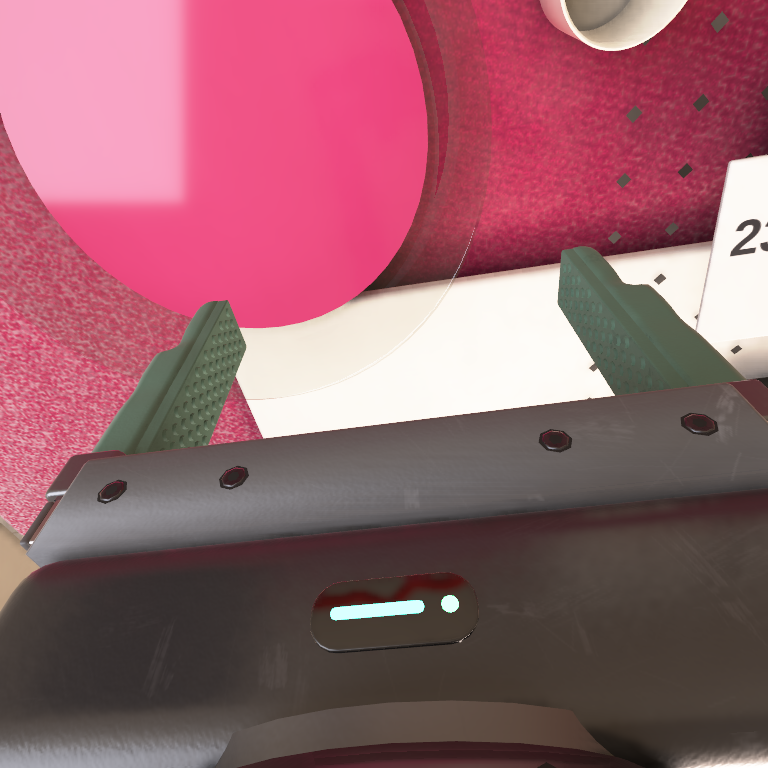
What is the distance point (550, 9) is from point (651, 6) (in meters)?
0.053

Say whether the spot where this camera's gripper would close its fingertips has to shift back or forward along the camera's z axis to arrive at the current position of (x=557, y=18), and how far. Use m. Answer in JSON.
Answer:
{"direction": "forward", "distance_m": 0.095}

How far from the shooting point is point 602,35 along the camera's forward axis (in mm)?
268

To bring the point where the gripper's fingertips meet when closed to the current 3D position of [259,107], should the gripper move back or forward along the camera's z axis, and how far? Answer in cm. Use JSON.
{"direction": "forward", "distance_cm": 12.2}

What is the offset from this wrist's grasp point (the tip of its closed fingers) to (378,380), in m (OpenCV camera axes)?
(-0.008, 0.025, 0.264)

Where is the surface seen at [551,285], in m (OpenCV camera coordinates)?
(0.132, -0.077, 0.368)

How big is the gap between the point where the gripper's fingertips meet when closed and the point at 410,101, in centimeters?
18.7

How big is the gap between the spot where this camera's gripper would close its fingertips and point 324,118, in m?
0.189

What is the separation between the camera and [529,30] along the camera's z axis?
0.290 meters

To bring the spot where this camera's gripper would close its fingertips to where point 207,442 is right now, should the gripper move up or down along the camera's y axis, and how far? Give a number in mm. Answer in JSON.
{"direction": "down", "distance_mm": 45}

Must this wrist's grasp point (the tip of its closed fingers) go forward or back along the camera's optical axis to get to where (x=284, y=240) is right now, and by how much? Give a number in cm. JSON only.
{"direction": "forward", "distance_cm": 17.4}

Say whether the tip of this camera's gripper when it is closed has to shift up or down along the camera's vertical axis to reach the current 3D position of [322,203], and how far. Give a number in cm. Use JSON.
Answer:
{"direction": "up", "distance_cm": 9.4}

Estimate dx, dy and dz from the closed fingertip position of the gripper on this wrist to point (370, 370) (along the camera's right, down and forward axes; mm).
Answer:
(-15, 16, 257)

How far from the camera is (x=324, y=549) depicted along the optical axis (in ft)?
0.201

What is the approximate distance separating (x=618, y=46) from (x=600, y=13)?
0.053 m

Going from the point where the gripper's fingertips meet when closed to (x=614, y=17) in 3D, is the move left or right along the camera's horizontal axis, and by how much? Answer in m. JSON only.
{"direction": "right", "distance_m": 0.134}

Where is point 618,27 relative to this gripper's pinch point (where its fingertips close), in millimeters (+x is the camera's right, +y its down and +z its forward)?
(131, -175, 107)

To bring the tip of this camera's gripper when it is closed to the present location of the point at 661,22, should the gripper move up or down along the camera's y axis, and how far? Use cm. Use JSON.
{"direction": "up", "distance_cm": 15.8}

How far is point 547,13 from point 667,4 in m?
0.063

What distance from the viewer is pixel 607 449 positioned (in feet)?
0.223
